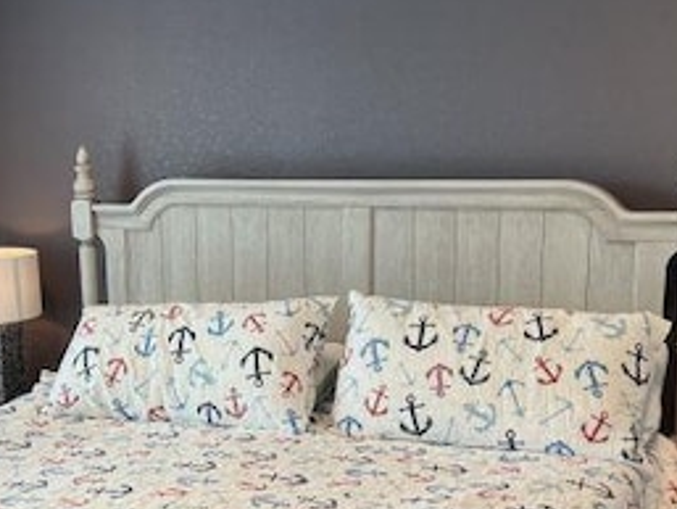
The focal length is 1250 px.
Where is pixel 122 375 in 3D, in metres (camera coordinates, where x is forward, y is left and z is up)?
(3.43, 0.60, -0.34)

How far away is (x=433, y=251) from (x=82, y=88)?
4.36 feet

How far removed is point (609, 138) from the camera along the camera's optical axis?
137 inches

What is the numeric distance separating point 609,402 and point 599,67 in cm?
95

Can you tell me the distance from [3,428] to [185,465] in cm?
68

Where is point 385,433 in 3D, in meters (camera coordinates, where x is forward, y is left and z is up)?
(3.20, -0.12, -0.46)

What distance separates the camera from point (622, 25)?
135 inches

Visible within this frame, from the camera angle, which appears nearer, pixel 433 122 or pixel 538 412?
pixel 538 412

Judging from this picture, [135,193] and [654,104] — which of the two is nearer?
[654,104]

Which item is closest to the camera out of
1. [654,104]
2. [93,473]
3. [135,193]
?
[93,473]

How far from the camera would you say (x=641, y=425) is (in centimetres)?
309

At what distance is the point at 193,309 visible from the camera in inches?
138

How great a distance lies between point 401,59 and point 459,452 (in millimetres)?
1213

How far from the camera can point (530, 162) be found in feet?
11.7

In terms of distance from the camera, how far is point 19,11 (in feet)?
13.6

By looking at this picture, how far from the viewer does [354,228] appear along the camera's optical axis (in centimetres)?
365

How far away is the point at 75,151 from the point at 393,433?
159 cm

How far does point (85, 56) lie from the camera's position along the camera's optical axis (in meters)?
4.08

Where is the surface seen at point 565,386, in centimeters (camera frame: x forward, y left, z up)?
(309, -56, -33)

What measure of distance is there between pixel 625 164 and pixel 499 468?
994 mm

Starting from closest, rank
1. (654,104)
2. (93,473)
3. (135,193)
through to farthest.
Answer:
(93,473) → (654,104) → (135,193)

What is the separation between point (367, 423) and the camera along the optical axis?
10.6 ft

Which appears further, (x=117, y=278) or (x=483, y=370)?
(x=117, y=278)
